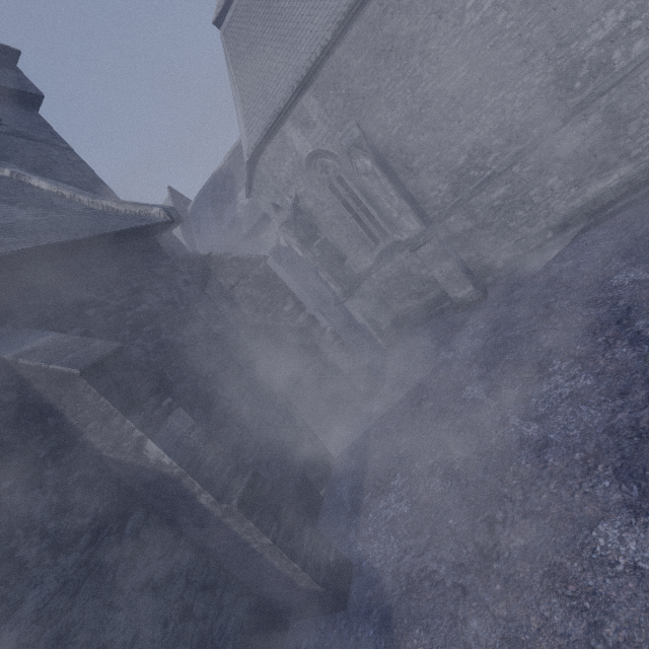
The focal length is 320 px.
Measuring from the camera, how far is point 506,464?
15.0 ft

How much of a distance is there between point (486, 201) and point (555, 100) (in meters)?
2.41

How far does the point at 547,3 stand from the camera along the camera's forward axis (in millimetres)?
6742

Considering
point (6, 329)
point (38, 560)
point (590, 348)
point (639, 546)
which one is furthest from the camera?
point (590, 348)

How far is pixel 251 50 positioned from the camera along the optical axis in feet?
35.1

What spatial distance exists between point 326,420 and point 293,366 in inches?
65.7

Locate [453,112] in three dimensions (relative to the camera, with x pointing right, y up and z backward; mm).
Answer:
(3259, 5355, -8180)

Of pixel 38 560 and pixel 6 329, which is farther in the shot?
pixel 6 329

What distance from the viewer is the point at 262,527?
4.31m

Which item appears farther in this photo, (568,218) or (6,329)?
(568,218)

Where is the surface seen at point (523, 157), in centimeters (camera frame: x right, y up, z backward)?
(491, 411, -800)

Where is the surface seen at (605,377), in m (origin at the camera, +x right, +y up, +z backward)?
(3.93, -0.74, -4.53)

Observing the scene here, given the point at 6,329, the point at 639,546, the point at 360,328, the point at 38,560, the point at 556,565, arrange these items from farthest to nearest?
the point at 360,328 > the point at 6,329 > the point at 38,560 > the point at 556,565 > the point at 639,546

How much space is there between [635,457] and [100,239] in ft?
27.9

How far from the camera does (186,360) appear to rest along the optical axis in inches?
254

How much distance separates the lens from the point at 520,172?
817 cm

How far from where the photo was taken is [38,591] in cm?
342

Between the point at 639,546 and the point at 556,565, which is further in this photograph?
the point at 556,565

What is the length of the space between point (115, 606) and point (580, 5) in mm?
12721

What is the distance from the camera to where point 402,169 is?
924cm

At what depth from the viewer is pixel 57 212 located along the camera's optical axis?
7219 mm

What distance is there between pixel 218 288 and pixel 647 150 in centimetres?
1032

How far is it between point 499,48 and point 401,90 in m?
2.24
